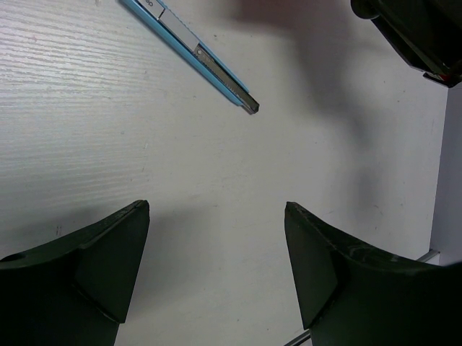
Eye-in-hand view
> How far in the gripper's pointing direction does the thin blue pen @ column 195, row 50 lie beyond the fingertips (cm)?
13.1
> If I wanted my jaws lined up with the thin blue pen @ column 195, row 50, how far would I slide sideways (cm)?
left 1.9
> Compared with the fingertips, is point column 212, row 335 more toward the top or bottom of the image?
bottom
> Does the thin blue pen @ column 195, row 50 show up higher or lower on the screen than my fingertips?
higher
